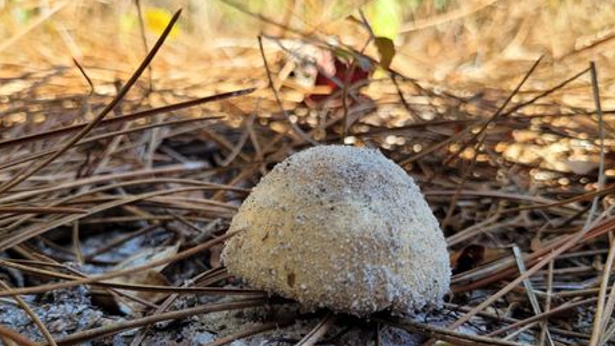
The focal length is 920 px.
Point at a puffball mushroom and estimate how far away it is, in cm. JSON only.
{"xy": [339, 234], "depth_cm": 17.7}
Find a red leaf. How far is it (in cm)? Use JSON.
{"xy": [335, 78], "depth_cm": 32.8}
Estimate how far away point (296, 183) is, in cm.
18.6
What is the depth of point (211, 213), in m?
0.25
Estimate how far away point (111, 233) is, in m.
0.27
